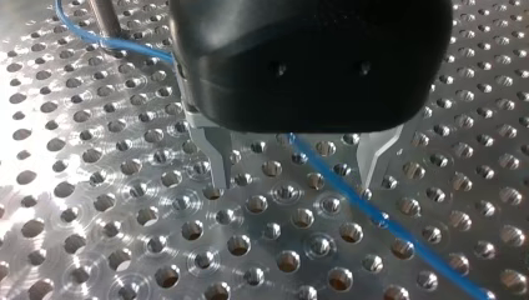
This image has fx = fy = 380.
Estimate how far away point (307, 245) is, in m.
0.149
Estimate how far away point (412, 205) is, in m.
0.161
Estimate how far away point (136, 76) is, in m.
0.210
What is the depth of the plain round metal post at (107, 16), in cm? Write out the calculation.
True size ≈ 1.1 cm
Opposite edges: (98, 20), (116, 14)
Size in pixels = √((116 − 98)² + (20 − 14)²) = 19 px
Depth = focal length × true size ÷ size in pixels = 380 × 1.1 ÷ 19 = 22.0 cm
